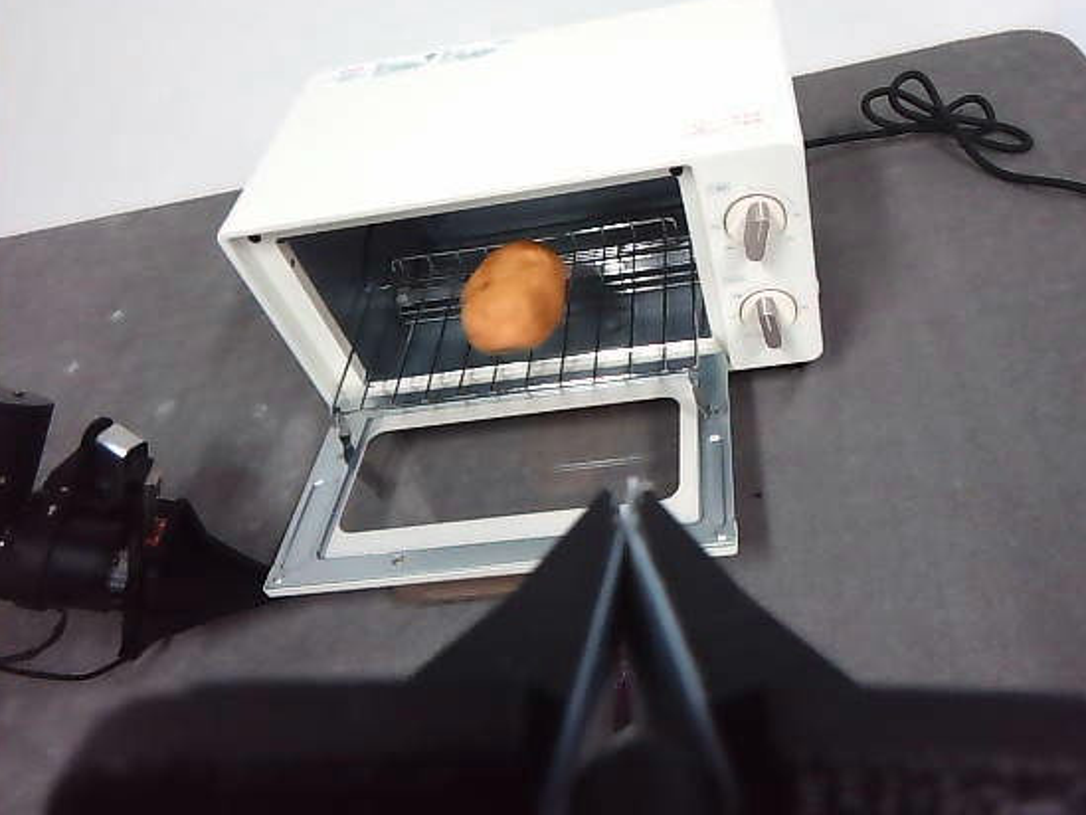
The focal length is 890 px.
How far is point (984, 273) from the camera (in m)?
0.68
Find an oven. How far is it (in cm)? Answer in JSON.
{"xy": [632, 143], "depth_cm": 52.4}
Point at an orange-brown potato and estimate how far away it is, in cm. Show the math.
Position in the image: (513, 291)
Edges: (514, 242), (514, 349)
Size in pixels = 349 - 242 = 107 px
True size: about 7.4 cm
Distance = focal length * true size / size in pixels = 890 * 7.4 / 107 = 61.6 cm
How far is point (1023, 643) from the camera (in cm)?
47.2
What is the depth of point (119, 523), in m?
0.51
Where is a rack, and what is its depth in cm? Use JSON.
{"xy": [632, 321], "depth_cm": 65.3}
